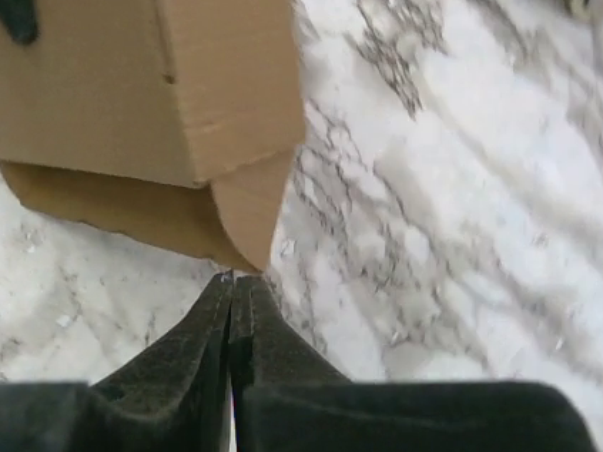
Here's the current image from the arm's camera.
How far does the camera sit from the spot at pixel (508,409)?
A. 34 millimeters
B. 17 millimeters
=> A. 34 millimeters
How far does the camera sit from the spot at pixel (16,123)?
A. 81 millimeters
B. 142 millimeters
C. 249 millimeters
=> C. 249 millimeters
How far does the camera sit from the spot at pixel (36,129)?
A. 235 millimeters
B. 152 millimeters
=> A. 235 millimeters
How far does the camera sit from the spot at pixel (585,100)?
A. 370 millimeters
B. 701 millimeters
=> A. 370 millimeters
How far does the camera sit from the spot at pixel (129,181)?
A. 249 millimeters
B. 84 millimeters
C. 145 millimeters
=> A. 249 millimeters
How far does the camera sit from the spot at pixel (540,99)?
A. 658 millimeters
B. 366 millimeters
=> B. 366 millimeters
